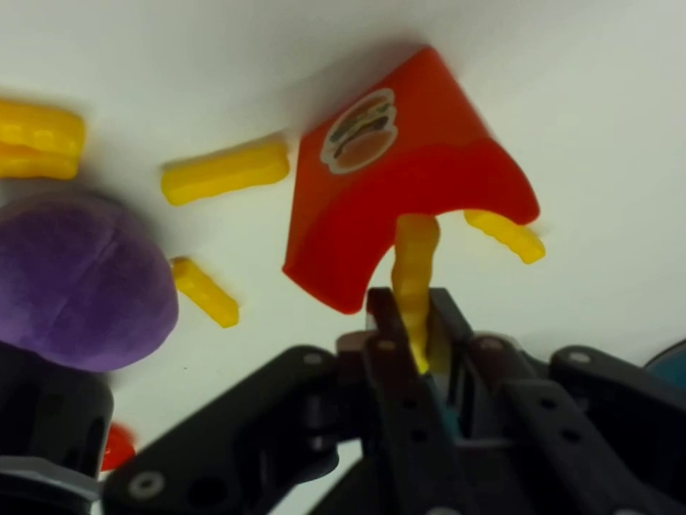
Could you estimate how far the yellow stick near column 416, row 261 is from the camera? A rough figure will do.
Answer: It's 6 inches away.
